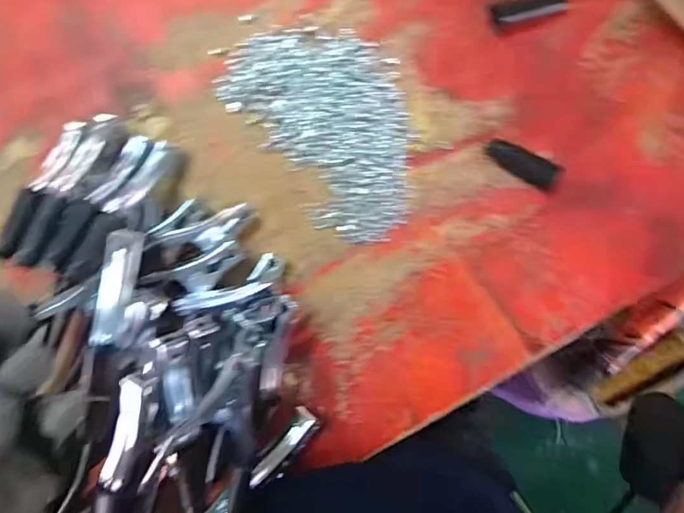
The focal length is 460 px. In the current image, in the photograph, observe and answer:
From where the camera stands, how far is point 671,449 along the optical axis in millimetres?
356

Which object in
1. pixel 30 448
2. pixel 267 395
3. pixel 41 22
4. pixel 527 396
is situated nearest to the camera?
pixel 30 448

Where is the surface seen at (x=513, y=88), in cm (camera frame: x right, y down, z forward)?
(14.8, -14.7, 41.6)

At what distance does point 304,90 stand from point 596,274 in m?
0.299

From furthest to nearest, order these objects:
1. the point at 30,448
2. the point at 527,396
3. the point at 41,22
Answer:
the point at 527,396 > the point at 41,22 > the point at 30,448

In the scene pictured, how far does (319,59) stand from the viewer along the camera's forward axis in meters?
0.406

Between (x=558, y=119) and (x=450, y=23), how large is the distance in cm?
12.7

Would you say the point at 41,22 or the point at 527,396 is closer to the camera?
the point at 41,22

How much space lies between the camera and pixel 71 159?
377mm

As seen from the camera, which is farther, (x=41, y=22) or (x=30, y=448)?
(x=41, y=22)

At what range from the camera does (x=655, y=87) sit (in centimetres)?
41.4

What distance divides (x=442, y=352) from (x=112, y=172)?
1.085 feet

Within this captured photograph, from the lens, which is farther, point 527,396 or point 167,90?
point 527,396

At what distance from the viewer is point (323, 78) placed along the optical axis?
40.4cm

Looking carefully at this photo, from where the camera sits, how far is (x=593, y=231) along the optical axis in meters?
0.419

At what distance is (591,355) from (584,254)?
0.328 m

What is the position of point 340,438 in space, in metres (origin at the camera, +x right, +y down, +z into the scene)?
(-0.003, 0.167, 0.425)

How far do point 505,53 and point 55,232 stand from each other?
16.06 inches

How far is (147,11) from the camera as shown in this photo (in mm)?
425

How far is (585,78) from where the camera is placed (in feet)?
1.370

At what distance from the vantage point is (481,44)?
41.3 centimetres

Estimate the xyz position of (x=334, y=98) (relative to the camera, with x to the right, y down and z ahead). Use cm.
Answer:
(-0.8, -13.9, 40.4)

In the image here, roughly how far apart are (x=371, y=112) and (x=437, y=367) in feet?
0.767
